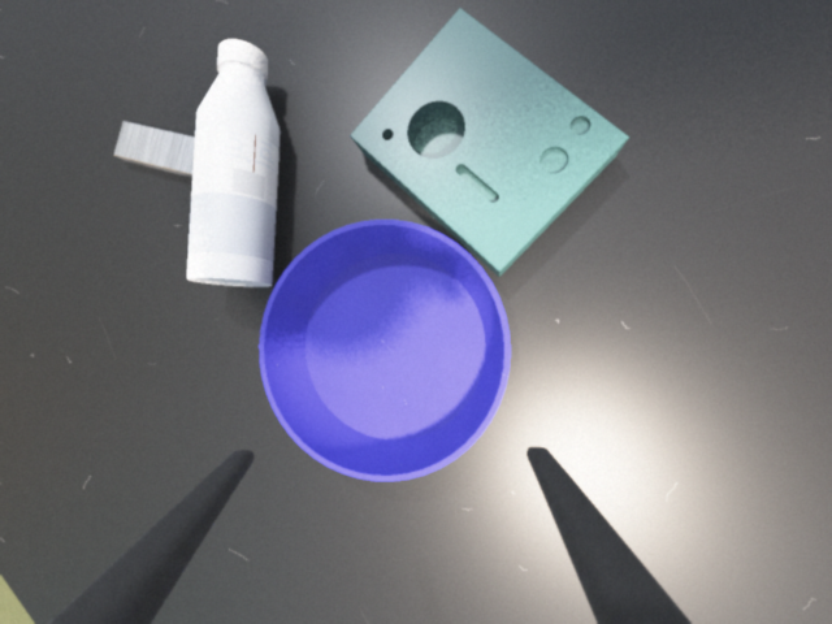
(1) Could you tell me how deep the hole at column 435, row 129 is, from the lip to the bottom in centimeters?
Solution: 2.0
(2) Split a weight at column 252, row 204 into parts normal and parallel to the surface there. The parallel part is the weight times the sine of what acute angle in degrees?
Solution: 60
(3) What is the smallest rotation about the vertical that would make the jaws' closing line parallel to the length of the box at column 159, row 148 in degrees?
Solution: 18
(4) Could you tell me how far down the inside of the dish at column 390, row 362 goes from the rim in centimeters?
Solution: 3.2
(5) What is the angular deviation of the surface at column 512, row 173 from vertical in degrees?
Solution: 90
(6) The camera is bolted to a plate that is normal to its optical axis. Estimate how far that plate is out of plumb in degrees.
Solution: 78
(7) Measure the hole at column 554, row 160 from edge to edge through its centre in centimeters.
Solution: 1.5
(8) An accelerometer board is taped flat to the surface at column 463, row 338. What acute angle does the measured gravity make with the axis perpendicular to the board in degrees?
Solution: 0
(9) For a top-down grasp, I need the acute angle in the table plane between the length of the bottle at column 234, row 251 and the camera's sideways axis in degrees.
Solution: 88
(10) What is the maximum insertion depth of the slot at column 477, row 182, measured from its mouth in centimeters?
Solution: 0.6
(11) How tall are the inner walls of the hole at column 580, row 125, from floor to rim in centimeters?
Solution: 0.4
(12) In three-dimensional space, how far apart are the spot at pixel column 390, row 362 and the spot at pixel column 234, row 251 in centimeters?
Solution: 11.6
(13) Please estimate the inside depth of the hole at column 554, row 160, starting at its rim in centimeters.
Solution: 0.3
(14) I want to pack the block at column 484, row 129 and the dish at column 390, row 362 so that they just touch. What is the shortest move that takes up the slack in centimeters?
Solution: 0.6
